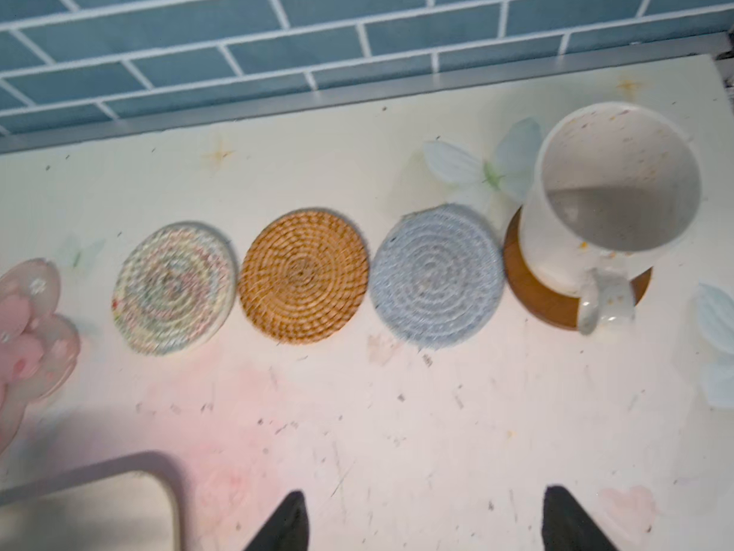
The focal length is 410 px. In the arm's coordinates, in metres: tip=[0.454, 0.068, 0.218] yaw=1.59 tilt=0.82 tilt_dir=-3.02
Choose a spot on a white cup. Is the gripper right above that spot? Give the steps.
White cup: at (600, 163)
Going straight down, the gripper lands at: (446, 461)
Offset right in the picture ≈ 0.112 m
Offset up in the picture ≈ 0.180 m
Picture right, in the arm's axes = (cos(yaw), sin(yaw)) = (cos(1.59), sin(1.59)) = (-0.019, 1.000)
Picture up, in the arm's axes = (-sin(yaw), cos(yaw)) = (-1.000, -0.019)
Move = offset right × picture right + offset up × picture up = 0.112 × (-0.019, 1.000) + 0.180 × (-1.000, -0.019) = (-0.182, 0.109) m
New position = tip + move = (0.454, 0.068) + (-0.182, 0.109) = (0.272, 0.177) m
Distance to move = √((-0.182)² + 0.109²) = 0.212 m
Lined up (within 0.02 m)? 0.212 ≥ 0.02, so no
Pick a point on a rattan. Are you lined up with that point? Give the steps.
Rattan: at (173, 298)
Going straight down, the gripper lands at: (446, 461)
Offset right in the picture ≈ -0.226 m
Offset up in the picture ≈ 0.118 m
Picture right, in the arm's axes = (cos(yaw), sin(yaw)) = (cos(1.59), sin(1.59)) = (-0.019, 1.000)
Picture up, in the arm's axes = (-sin(yaw), cos(yaw)) = (-1.000, -0.019)
Move = offset right × picture right + offset up × picture up = -0.226 × (-0.019, 1.000) + 0.118 × (-1.000, -0.019) = (-0.114, -0.228) m
New position = tip + move = (0.454, 0.068) + (-0.114, -0.228) = (0.340, -0.160) m
Distance to move = √((-0.114)² + (-0.228)²) = 0.255 m
Lined up (within 0.02 m)? 0.255 ≥ 0.02, so no
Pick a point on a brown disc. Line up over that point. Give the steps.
Brown disc: at (305, 263)
Going straight down, the gripper lands at: (446, 461)
Offset right in the picture ≈ -0.113 m
Offset up in the picture ≈ 0.142 m
Picture right, in the arm's axes = (cos(yaw), sin(yaw)) = (cos(1.59), sin(1.59)) = (-0.019, 1.000)
Picture up, in the arm's axes = (-sin(yaw), cos(yaw)) = (-1.000, -0.019)
Move = offset right × picture right + offset up × picture up = -0.113 × (-0.019, 1.000) + 0.142 × (-1.000, -0.019) = (-0.140, -0.116) m
New position = tip + move = (0.454, 0.068) + (-0.140, -0.116) = (0.314, -0.048) m
Distance to move = √((-0.140)² + (-0.116)²) = 0.182 m
Lined up already (within 0.02 m)? 0.182 ≥ 0.02, so no
